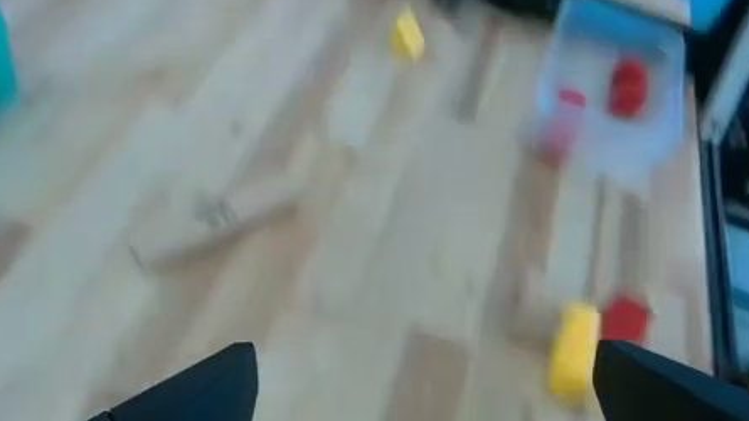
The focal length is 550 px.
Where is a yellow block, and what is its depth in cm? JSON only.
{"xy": [569, 367], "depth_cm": 36.8}
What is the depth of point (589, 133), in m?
0.477
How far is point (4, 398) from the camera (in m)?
0.314
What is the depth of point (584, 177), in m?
0.510
